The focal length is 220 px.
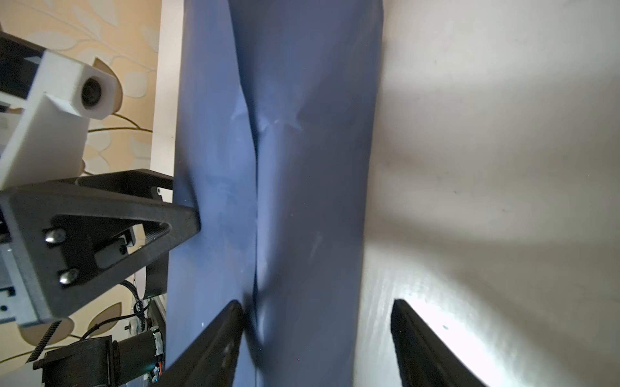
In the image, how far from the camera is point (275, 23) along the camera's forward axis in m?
0.08

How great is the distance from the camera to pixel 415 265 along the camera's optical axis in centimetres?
11.8

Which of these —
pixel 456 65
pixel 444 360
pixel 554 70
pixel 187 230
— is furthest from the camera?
pixel 187 230

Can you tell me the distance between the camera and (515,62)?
0.298 feet

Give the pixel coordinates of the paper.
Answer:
[302,168]

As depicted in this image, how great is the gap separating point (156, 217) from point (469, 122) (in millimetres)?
176

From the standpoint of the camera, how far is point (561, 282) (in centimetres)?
8.2

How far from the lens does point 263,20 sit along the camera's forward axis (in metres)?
0.08

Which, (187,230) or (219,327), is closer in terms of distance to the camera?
(219,327)

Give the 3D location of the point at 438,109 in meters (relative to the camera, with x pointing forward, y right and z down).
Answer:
(0.110, 0.062, -0.037)

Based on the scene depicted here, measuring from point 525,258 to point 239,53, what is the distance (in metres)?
0.14

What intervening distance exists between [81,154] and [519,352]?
28.1 cm

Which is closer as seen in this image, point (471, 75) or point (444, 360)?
point (444, 360)

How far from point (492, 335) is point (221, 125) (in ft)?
0.49

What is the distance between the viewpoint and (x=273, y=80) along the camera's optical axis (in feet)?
0.27

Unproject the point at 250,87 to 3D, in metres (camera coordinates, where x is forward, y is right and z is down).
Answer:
(0.081, -0.025, -0.035)

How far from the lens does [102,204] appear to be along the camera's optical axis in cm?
11.8

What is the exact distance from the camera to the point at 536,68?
0.09 meters
